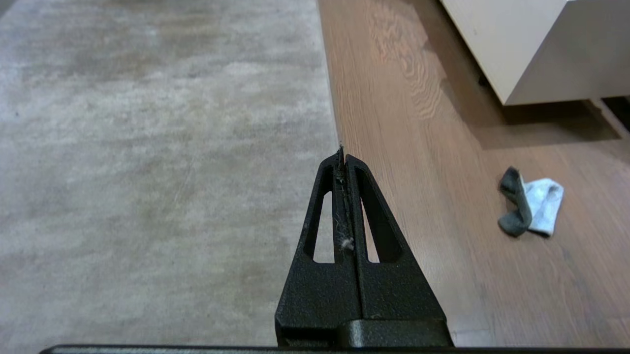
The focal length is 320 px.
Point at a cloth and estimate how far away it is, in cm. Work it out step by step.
Position in the image: (537, 195)
Endpoints: (519, 235), (533, 181)
Apparent span = sqrt((533 - 519)^2 + (235 - 181)^2) = 56 px
True span ≈ 14.4 cm
Depth = focal length * true span / apparent span = 320 * 14.4 / 56 = 82.3 cm
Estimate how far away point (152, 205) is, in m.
0.859
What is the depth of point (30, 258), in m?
0.787
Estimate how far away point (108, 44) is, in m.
1.281
